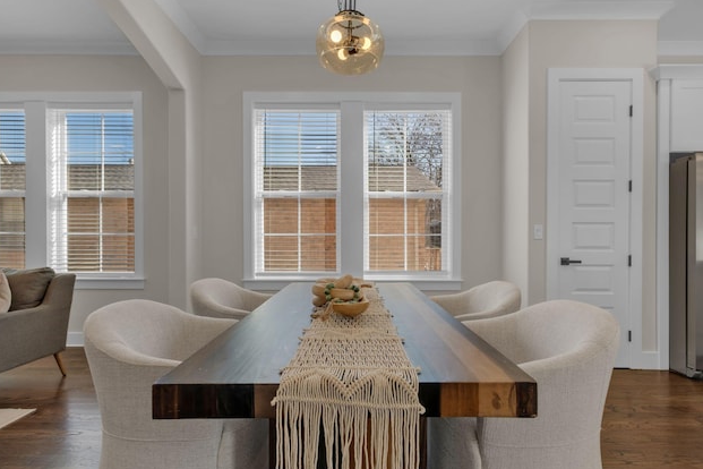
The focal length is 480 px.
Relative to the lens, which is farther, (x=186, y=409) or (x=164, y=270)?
(x=164, y=270)

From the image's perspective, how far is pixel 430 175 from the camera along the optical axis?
4643 mm

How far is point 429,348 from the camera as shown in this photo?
1423 millimetres

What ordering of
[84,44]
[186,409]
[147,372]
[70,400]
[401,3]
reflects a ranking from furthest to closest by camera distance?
1. [84,44]
2. [401,3]
3. [70,400]
4. [147,372]
5. [186,409]

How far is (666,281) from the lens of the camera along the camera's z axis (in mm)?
3963

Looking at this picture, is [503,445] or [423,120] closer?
[503,445]

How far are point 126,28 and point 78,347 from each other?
298cm

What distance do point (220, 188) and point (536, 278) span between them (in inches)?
116

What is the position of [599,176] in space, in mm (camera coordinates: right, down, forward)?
(2035, -478, 3926)

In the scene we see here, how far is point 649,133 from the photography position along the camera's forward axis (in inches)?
155

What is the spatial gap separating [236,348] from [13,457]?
1820mm

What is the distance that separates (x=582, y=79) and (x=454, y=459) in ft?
11.4

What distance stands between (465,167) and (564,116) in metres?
0.96

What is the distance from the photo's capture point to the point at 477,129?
14.9 feet

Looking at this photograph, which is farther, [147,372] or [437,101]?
[437,101]

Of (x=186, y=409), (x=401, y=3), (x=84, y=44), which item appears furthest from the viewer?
(x=84, y=44)

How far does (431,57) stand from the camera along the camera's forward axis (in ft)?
14.9

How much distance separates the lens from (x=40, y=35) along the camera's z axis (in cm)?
441

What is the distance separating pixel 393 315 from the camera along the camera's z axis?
6.46 feet

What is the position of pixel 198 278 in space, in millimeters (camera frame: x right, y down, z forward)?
(-1422, 405, 4449)

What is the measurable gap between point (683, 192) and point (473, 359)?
348cm

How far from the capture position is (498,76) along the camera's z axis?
4535 millimetres

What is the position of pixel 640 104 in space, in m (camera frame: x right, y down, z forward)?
(2.36, -1.06, 3.91)
